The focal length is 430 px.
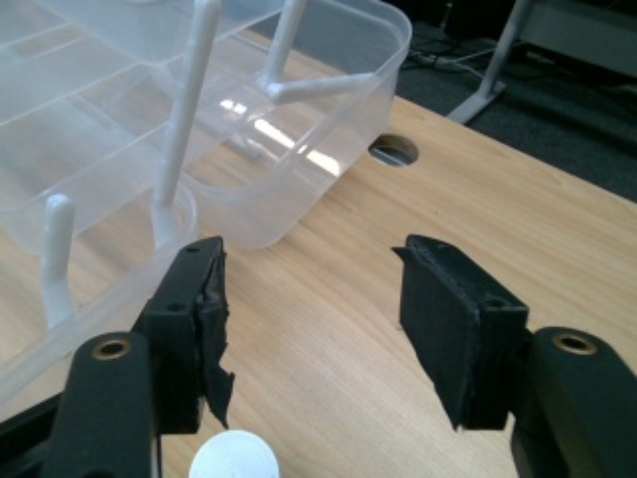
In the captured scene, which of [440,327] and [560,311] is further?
[560,311]

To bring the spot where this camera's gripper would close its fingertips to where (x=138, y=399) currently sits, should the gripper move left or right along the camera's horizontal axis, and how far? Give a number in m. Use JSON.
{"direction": "left", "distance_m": 0.022}

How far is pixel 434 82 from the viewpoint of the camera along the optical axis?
176.4 cm

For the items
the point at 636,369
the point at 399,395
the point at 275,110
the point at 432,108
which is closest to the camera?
the point at 399,395

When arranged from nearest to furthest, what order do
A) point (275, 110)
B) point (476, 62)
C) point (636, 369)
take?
point (636, 369)
point (275, 110)
point (476, 62)

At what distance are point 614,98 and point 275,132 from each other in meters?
1.839

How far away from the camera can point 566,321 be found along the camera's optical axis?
319mm

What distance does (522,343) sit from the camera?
73 mm

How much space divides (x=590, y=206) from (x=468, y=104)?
1.348m

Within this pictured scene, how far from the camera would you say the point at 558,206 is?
39.6 centimetres

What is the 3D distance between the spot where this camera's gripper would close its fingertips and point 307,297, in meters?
0.200

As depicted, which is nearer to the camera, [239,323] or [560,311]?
[239,323]

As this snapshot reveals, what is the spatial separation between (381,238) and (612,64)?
4.843 ft

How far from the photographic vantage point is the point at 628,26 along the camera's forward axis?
1352 millimetres

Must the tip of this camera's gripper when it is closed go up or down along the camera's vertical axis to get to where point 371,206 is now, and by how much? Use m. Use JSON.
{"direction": "up", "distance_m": 0.034}

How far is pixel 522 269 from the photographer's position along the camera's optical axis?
0.346m

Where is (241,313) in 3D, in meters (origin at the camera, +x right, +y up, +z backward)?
(-0.053, -0.051, -0.295)

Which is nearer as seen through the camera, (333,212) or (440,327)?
(440,327)

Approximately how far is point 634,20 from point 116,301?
5.528 ft

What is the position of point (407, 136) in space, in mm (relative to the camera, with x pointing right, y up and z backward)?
(87, 102, -441)

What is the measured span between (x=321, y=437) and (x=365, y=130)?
225 mm

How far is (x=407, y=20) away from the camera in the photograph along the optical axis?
30.8 cm

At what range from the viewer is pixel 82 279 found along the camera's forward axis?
29.7cm

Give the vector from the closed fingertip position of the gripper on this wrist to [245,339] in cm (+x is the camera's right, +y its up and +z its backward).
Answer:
(-4.7, -6.0, -17.0)

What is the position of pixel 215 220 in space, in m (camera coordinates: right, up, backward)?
(-0.072, 0.013, -0.296)

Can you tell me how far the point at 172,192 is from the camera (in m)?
0.196

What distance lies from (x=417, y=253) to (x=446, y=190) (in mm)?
319
